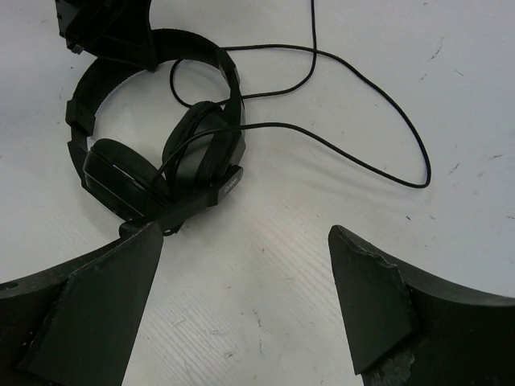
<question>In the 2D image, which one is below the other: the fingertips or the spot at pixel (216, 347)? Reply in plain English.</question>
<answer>The spot at pixel (216, 347) appears below the fingertips in the 2D image.</answer>
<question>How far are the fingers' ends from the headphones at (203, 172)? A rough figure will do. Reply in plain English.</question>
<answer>0.10 meters in a straight line.</answer>
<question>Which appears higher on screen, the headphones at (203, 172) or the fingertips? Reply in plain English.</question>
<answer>The headphones at (203, 172) is higher in the 2D image.</answer>
